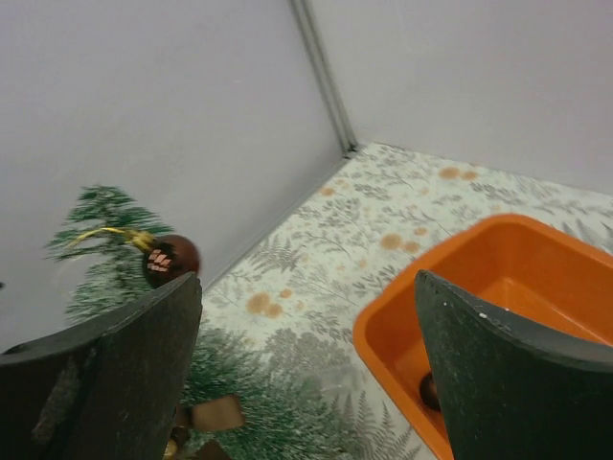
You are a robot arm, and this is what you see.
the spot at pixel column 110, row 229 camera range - 0.23 metres
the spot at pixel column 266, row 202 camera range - 0.88 metres
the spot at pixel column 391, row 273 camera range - 0.63 metres
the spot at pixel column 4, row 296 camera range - 0.60 metres
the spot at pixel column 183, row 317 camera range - 0.13 metres
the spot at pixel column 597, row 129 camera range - 0.53 metres
